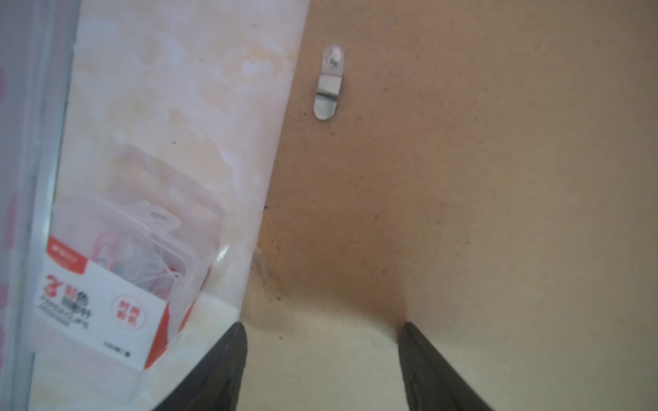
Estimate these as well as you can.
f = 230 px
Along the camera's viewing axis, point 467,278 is 4 in out.
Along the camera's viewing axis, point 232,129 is 4 in out.
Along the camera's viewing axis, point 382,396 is 4 in out.
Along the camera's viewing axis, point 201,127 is 4 in out.
